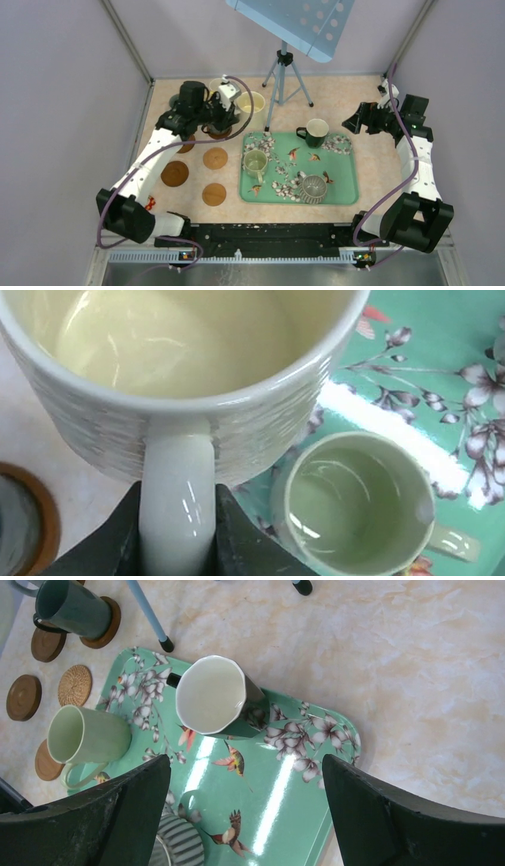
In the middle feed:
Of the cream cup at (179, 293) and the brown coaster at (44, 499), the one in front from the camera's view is the cream cup.
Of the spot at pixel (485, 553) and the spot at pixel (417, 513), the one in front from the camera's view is the spot at pixel (417, 513).
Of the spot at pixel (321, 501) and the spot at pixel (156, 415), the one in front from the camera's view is the spot at pixel (156, 415).
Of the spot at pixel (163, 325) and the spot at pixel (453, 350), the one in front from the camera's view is the spot at pixel (163, 325).
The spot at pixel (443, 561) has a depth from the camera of 0.393 m.
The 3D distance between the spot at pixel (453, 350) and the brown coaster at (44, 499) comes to 0.342 m.
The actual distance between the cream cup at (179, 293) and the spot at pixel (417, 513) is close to 0.205 m.
